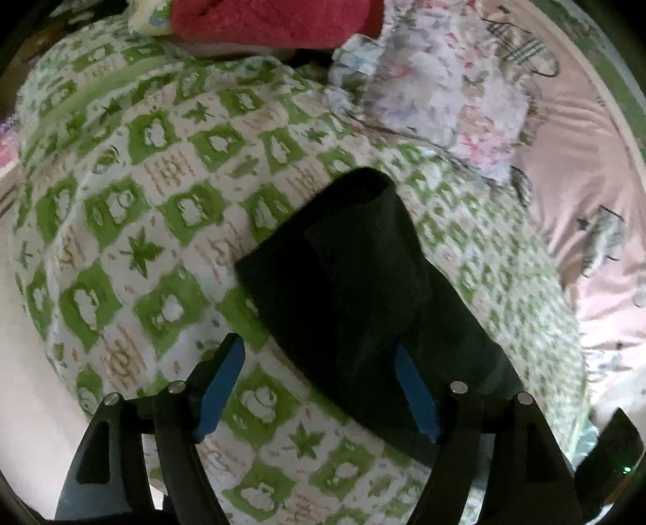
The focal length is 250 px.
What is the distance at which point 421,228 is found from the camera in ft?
0.831

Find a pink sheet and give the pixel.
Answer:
(584, 181)

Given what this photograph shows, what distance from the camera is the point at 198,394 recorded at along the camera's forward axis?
0.069 metres

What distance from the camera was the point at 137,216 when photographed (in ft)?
0.414

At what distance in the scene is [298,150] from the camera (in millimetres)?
205

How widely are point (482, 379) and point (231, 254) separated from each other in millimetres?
262

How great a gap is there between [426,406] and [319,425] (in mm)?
96

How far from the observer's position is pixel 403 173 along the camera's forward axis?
0.895 ft

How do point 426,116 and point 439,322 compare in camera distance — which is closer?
point 439,322

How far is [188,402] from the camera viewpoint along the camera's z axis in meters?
0.065

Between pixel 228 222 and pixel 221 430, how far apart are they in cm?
13.2

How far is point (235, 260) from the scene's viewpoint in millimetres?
152

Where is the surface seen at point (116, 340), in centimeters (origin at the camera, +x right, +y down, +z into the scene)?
(-11.7, 4.0, 10.5)

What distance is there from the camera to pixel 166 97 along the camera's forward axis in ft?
0.466

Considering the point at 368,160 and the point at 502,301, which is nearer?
the point at 368,160

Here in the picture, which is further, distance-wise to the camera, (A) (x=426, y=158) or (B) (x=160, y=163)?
(A) (x=426, y=158)

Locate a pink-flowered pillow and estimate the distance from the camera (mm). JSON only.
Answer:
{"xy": [441, 93], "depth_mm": 233}

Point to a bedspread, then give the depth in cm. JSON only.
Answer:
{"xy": [162, 225], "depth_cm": 13.5}

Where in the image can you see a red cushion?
(274,16)

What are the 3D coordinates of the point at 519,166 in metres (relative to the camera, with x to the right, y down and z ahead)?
(0.457, -0.236, 0.388)

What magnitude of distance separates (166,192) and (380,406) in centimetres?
20.5
